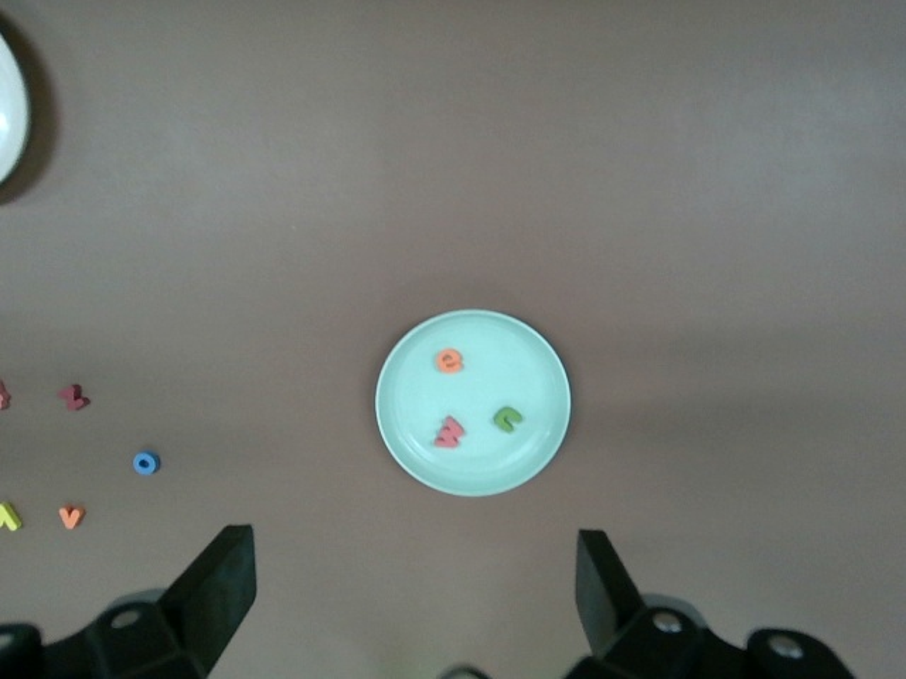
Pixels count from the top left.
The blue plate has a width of 8 inches.
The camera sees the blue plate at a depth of 22 inches.
